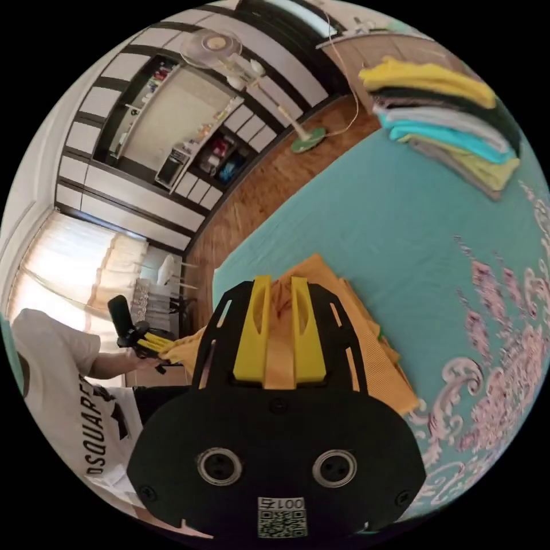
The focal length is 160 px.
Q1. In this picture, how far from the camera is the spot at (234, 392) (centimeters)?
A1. 4.7 centimeters

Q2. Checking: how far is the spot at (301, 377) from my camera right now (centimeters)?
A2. 5.9 centimeters

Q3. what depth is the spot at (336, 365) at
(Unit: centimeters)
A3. 6.1 centimeters

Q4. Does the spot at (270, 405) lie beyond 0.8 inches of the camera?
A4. yes

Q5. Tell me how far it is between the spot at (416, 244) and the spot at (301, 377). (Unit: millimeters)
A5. 279 millimeters

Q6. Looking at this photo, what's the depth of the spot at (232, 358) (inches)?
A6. 2.5 inches

